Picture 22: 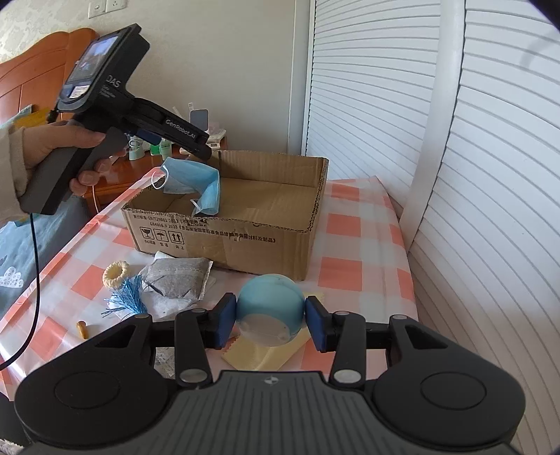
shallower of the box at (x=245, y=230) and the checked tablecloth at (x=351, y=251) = The box
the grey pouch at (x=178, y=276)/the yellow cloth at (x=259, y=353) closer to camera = The yellow cloth
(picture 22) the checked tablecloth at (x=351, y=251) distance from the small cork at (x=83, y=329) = 0.375 m
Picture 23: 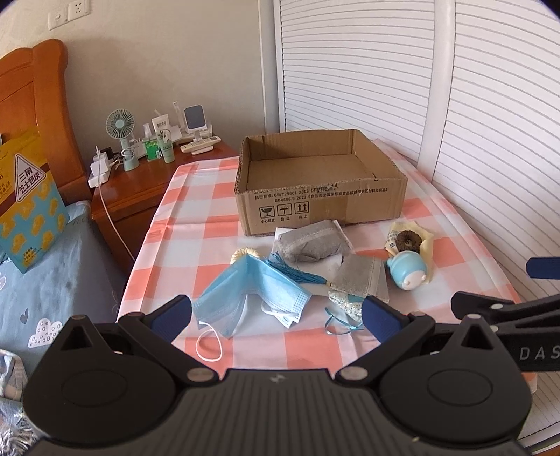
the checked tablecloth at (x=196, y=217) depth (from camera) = 0.440 m
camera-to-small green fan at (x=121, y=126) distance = 0.693 m
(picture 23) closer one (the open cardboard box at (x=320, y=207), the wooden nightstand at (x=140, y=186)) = The open cardboard box
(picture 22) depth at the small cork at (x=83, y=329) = 0.239 m
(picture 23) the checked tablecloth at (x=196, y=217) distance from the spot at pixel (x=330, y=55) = 0.690 m
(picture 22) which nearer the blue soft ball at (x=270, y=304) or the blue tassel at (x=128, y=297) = The blue soft ball
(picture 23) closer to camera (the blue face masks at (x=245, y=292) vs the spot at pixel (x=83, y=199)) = The blue face masks at (x=245, y=292)
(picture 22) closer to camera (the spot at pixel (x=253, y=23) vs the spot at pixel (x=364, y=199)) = The spot at pixel (x=364, y=199)
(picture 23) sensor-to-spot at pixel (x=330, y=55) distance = 0.696 m
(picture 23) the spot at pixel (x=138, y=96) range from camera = 0.808 m
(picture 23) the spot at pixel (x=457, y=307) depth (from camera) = 0.136 m
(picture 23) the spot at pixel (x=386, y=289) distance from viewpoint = 0.278 m
